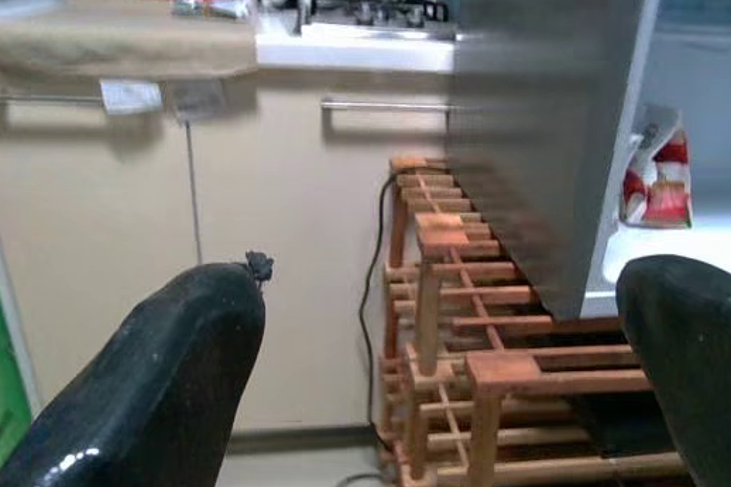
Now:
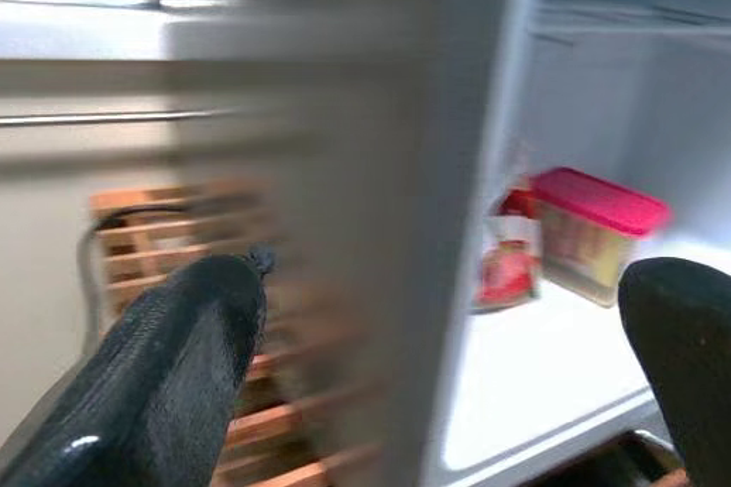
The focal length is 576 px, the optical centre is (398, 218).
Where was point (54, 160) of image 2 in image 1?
[375, 133]
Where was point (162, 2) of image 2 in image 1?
[451, 36]
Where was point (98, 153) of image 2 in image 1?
[400, 131]
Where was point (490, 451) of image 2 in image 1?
hidden
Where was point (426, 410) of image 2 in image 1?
[597, 231]
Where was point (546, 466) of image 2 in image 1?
hidden
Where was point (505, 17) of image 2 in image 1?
[644, 23]
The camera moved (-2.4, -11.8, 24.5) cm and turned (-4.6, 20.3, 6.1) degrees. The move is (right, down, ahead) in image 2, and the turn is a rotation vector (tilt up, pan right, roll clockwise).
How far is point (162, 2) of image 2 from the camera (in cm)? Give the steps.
In image 1: (451, 36)
Lens distortion: small
Without the rotation = (451, 36) rotated by (4.6, -20.3, -6.1) degrees = (218, -18)
Shift in x = 218 − 162 = 56 px
Pixels from centre = 218 − 398 = -180 px
Depth = (focal length × move right − pixels from centre × move ahead) ÷ shift = (576 × (-2.4) − (-180) × 24.5) ÷ 56 = (-1382.4 − (-4410)) ÷ 56 = 3027.6 ÷ 56 = 54.1 cm
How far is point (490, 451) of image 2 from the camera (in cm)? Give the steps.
In image 1: hidden, so can't triangulate
Depth by eye ≈ 29.0 cm
